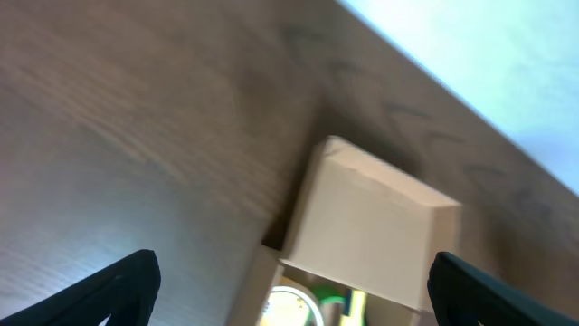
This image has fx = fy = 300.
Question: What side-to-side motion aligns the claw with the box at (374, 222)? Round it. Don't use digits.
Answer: Right ten centimetres

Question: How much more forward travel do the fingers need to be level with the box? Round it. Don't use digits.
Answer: Twenty-two centimetres

